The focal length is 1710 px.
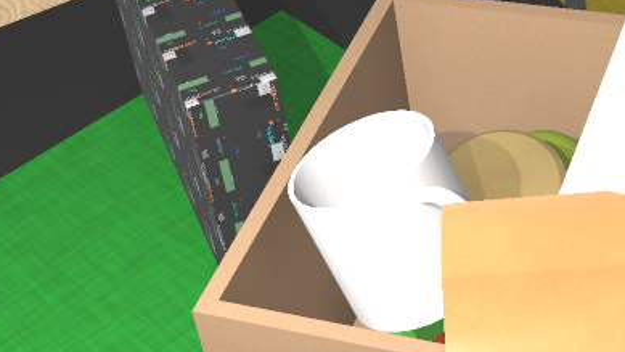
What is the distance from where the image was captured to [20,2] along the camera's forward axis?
1510 mm

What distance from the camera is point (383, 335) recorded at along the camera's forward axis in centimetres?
89.4

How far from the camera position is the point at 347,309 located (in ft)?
3.672

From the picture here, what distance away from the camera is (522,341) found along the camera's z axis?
0.385 m

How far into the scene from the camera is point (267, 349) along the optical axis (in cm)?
92.6

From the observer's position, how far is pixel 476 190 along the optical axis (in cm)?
102.0

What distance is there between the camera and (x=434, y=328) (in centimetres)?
107.9

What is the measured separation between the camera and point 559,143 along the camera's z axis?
1.067m

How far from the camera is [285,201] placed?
99.7 cm
